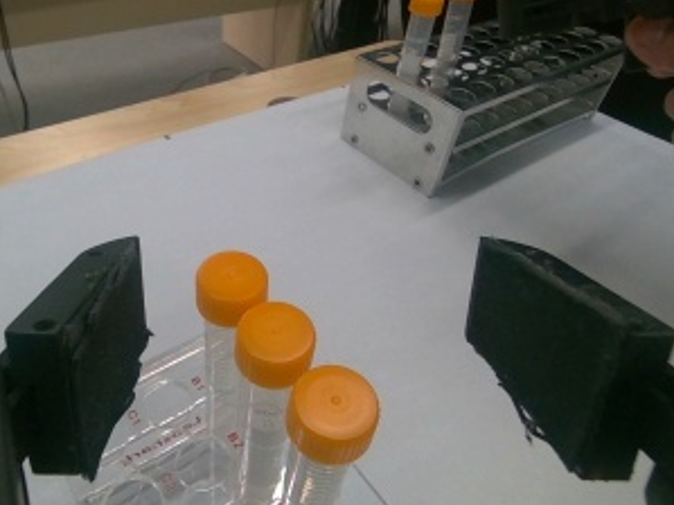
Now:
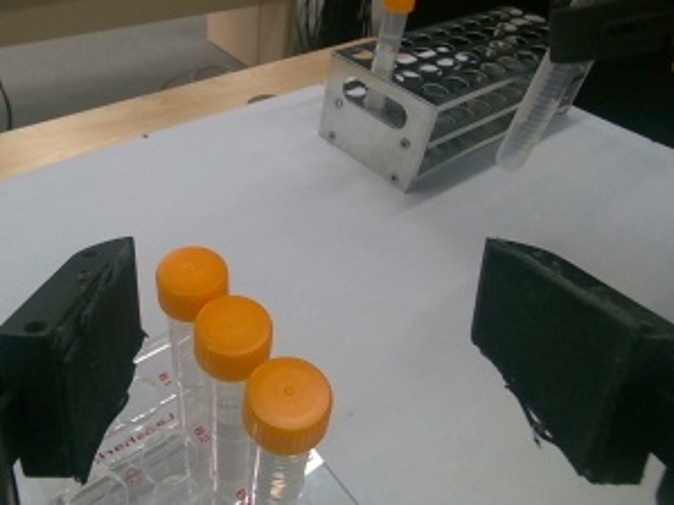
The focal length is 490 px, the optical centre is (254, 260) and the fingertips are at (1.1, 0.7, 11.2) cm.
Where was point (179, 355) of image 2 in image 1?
[211, 359]
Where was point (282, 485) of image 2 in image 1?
[312, 492]
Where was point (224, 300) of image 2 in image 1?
[266, 307]
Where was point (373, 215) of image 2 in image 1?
[397, 219]
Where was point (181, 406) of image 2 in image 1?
[210, 410]
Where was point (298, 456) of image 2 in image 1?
[343, 466]
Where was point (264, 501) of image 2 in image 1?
out of view
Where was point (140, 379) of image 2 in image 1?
[172, 383]
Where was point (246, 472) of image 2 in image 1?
[279, 478]
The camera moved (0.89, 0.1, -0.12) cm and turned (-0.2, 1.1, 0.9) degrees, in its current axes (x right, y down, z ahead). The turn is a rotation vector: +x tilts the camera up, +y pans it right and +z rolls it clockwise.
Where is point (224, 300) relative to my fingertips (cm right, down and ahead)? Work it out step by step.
Match in image 1: (266, 307)
Lens distortion: small
Without the rotation = (266, 307) rotated by (0.2, -1.1, -0.9) degrees = (257, 305)
Parallax in x = 257 − 224 = 33 px
Pixels from centre = 257 − 254 = 3 px
Depth = (focal length × move right − pixels from centre × move ahead) ÷ parallax = (490 × 0.89 − 3 × (-0.12)) ÷ 33 = (436.1 − (-0.36)) ÷ 33 = 436.46 ÷ 33 = 13.2 cm
Right of the camera = (x − centre x) × depth ÷ focal length = (224 − 254) × 13.2 ÷ 490 = -0.8 cm
Down from the camera = (y − centre y) × depth ÷ focal length = (300 − 260) × 13.2 ÷ 490 = 1.1 cm
Offset = (right, down, depth) − fingertips = (-0.8, 1.1, 13.2) − (1.1, 0.7, 11.2) = (-1.9, 0.4, 2.0) cm
Would closing now pinch that exact spot? no
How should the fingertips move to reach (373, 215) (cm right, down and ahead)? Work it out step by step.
Match in image 1: (397, 219)
Lens distortion: small
Without the rotation = (397, 219) rotated by (0.2, -1.1, -0.9) degrees = (386, 215)
Parallax in x = 386 − 373 = 13 px
Pixels from centre = 386 − 254 = 132 px
Depth = (focal length × move right − pixels from centre × move ahead) ÷ parallax = (490 × 0.89 − 132 × (-0.12)) ÷ 13 = (436.1 − (-15.84)) ÷ 13 = 451.94 ÷ 13 = 34.8 cm
Right of the camera = (x − centre x) × depth ÷ focal length = (373 − 254) × 34.8 ÷ 490 = 8.5 cm
Down from the camera = (y − centre y) × depth ÷ focal length = (215 − 260) × 34.8 ÷ 490 = -3.2 cm
Offset = (right, down, depth) − fingertips = (8.5, -3.2, 34.8) − (1.1, 0.7, 11.2) = (7.4, -3.9, 23.6) cm
Would closing now pinch that exact spot? no
